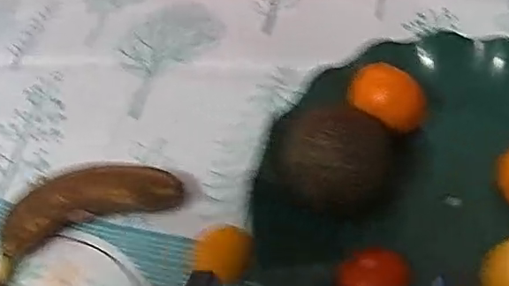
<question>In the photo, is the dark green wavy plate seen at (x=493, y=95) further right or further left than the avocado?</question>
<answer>Right</answer>
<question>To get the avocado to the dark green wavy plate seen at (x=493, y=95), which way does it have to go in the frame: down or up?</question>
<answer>Up</answer>
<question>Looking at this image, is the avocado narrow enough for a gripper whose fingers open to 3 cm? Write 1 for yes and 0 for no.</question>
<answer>0</answer>
